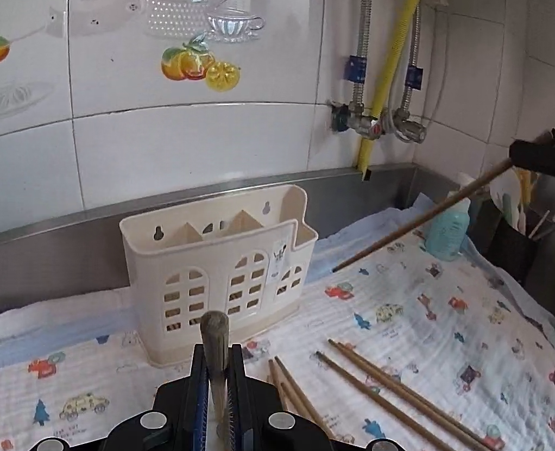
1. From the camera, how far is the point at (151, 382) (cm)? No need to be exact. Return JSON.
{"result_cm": 28}
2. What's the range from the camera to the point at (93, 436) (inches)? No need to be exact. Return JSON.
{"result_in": 8}
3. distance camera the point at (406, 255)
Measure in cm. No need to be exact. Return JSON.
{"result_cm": 56}
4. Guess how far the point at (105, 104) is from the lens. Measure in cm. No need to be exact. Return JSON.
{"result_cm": 30}
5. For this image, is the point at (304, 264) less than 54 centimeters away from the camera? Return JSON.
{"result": true}
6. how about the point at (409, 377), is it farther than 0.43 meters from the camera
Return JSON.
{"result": false}
